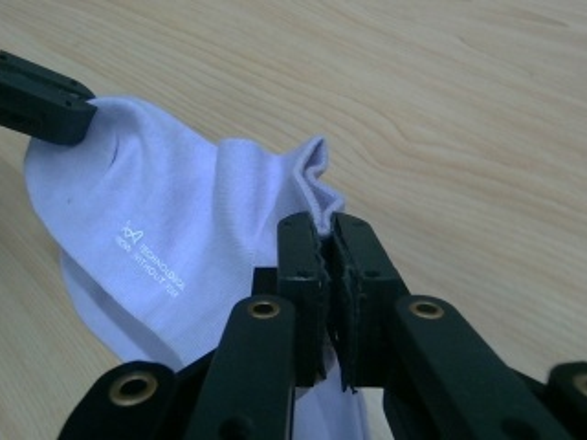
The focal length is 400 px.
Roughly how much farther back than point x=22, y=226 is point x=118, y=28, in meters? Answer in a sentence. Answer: It's 0.108 m deeper.
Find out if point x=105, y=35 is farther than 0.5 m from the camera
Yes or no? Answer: No
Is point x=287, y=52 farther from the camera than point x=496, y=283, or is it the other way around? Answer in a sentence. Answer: It would be point x=287, y=52.
